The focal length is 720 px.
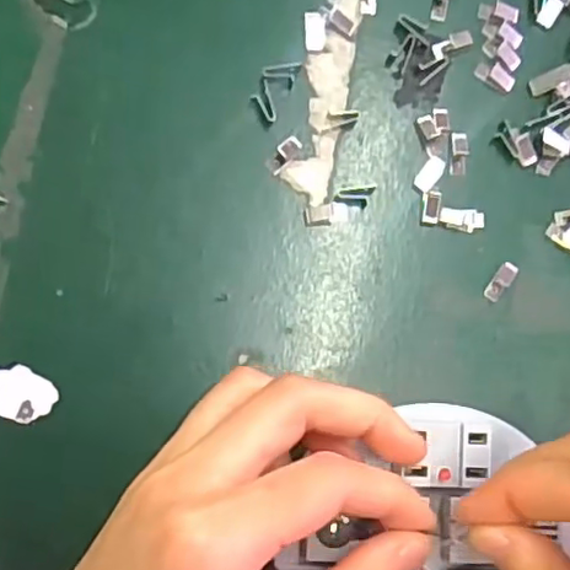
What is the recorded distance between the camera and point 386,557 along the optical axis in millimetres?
194

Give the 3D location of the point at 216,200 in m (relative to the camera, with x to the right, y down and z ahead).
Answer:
(-0.023, -0.027, 0.254)

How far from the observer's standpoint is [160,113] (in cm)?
26.0

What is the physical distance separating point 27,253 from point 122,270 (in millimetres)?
31

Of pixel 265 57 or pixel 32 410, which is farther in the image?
pixel 265 57

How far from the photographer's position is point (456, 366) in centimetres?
25.3

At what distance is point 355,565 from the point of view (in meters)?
0.191

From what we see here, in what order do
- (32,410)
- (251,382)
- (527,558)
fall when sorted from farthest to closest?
(32,410)
(251,382)
(527,558)

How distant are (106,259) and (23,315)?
0.106 ft

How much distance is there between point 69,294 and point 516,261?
0.156 metres

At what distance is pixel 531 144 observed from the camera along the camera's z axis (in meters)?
0.271

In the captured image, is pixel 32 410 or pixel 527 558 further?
pixel 32 410

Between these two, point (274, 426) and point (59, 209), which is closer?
point (274, 426)

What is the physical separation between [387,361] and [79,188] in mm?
119

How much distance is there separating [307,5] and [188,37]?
44 millimetres

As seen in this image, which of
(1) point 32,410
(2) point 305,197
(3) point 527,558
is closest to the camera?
(3) point 527,558

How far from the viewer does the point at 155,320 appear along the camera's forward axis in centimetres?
24.3

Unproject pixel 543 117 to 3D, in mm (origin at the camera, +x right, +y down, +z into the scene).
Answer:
(93, -58, 273)

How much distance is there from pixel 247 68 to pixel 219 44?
0.013 m

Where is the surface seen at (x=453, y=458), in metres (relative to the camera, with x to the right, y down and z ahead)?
(0.054, 0.056, 0.224)

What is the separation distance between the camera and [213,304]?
24.6 cm

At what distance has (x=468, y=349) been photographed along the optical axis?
254 mm

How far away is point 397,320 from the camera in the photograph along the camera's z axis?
252 mm
